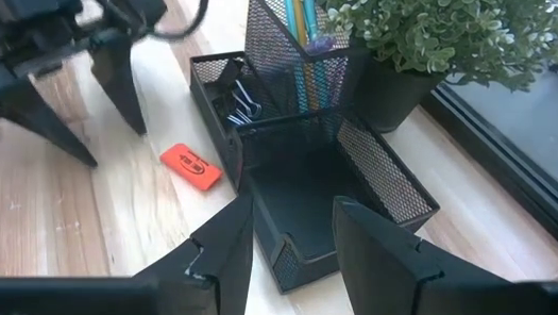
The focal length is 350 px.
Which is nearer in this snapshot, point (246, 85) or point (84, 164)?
point (84, 164)

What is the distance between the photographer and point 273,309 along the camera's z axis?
21.5 centimetres

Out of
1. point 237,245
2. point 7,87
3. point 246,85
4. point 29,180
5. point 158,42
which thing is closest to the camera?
point 237,245

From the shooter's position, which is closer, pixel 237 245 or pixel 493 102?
pixel 237 245

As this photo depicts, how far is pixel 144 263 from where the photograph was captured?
0.711 ft

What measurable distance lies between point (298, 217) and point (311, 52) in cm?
12.1

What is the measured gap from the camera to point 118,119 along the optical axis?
28.7cm

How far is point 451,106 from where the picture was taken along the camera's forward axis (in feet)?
1.16

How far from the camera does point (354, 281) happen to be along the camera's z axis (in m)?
0.09

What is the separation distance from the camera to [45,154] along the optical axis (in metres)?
0.25

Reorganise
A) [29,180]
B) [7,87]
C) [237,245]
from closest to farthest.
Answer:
[237,245]
[7,87]
[29,180]

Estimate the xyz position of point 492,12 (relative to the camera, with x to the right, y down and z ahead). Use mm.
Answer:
(122, -83, 201)

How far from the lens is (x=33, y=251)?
0.681 feet

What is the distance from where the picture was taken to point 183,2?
1.411 ft

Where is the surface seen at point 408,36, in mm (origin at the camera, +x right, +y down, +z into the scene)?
(81, -76, 219)

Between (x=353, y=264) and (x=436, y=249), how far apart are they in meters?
0.02

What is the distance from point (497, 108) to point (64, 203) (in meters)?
0.41

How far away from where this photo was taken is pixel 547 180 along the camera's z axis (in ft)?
1.00

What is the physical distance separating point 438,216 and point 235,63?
21.5 centimetres

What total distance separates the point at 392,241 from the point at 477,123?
0.32 metres

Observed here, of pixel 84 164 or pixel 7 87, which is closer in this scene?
pixel 7 87

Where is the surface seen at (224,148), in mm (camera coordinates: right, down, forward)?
(-42, -7, 262)

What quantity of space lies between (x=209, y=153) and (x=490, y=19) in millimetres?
211
